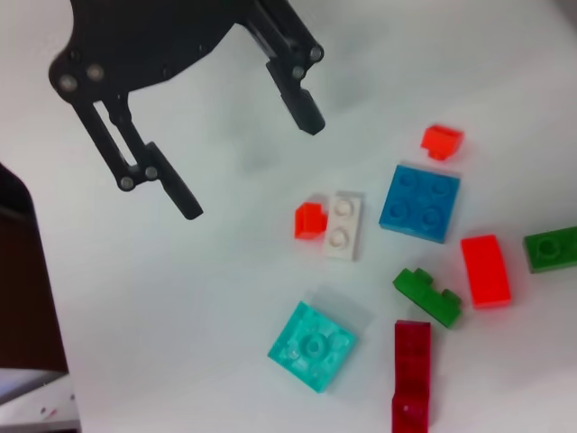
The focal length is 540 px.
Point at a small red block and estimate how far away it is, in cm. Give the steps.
Pixel: (442, 140)
Edges: (424, 137), (458, 148)
Span in the image = √((458 − 424)² + (148 − 137)²) = 36 px
Actual span ≈ 1.7 cm
Distance from the camera = focal length × actual span / span in the image = 540 × 1.7 / 36 = 25.5 cm
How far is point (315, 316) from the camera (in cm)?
26.1
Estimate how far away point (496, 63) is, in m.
0.277
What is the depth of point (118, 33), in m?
0.181
